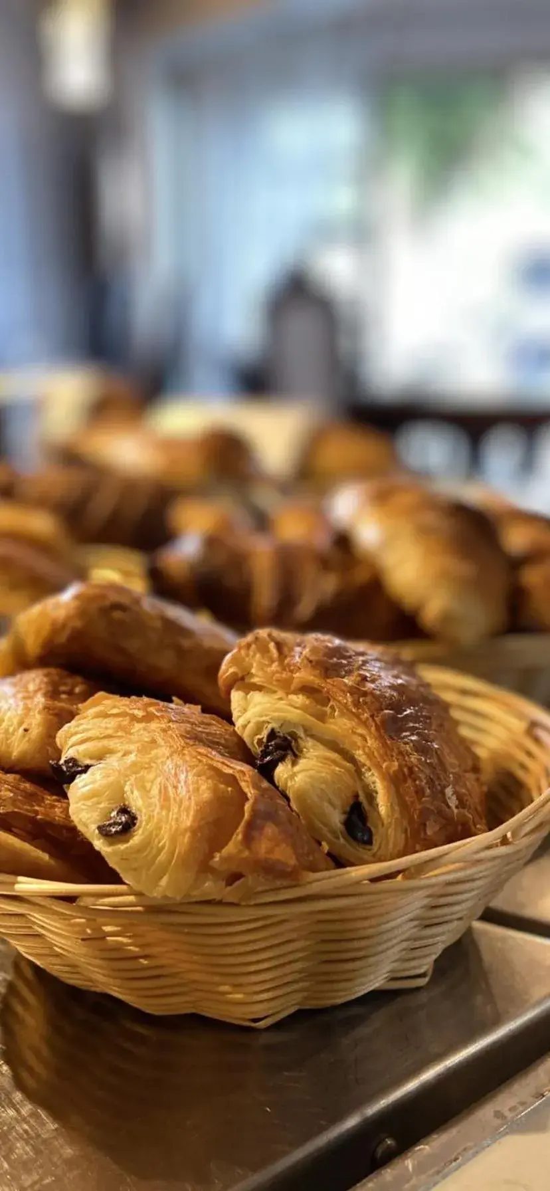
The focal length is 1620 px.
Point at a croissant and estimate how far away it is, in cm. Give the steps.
Pixel: (179, 801)
Edge pixels: (62, 730), (300, 878)
Size in pixels = √((300 - 62)² + (878 - 730)²) = 280 px
Physical size ≈ 9.5 cm
Distance from the camera = focal length · physical size / size in pixels = 1620 · 9.5 / 280 = 55.0 cm
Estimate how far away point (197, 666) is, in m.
0.662
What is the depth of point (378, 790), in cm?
57.2
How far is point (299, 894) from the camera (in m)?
0.539
